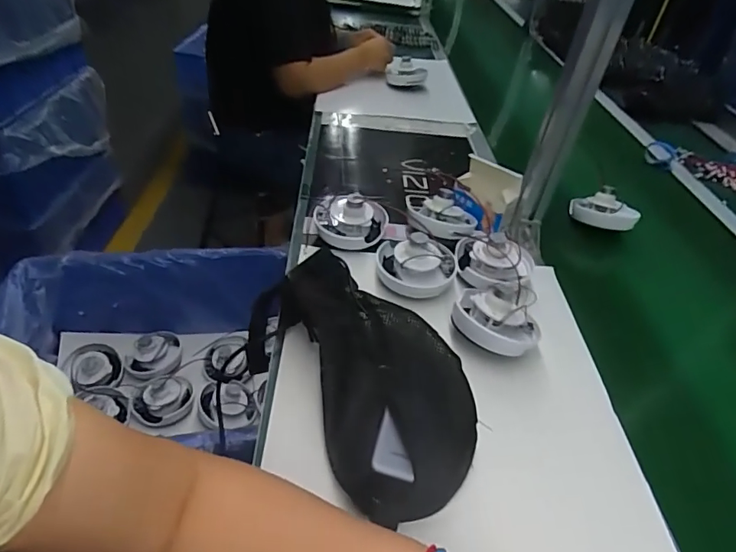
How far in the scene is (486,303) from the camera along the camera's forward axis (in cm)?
57.7

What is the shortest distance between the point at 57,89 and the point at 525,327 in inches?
49.75

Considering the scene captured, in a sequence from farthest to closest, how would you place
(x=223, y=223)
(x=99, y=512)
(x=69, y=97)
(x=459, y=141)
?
1. (x=223, y=223)
2. (x=69, y=97)
3. (x=459, y=141)
4. (x=99, y=512)

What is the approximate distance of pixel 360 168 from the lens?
850 mm

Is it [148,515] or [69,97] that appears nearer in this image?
[148,515]

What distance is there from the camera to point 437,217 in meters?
0.698

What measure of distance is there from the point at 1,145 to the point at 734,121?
5.414 feet

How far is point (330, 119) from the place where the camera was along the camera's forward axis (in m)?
1.005

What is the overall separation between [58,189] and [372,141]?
0.888 metres

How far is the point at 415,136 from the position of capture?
102.0 centimetres

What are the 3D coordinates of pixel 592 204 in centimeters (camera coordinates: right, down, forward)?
(36.5, -11.6, 78.2)

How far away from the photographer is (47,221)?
126.8cm

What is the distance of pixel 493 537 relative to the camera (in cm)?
44.1

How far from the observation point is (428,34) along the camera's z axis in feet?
4.534

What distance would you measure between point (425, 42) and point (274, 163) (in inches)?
22.21

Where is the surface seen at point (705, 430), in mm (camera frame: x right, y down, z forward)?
(495, 226, 706)

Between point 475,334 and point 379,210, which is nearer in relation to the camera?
point 475,334

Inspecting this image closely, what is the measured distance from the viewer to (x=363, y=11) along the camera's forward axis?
1.646 m

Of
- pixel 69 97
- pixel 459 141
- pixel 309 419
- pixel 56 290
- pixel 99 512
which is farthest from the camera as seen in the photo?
pixel 69 97

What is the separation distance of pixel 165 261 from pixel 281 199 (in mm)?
655

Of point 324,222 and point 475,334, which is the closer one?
point 475,334

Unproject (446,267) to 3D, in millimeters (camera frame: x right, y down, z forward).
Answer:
(104, -11, 639)

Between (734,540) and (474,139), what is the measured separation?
0.821 metres
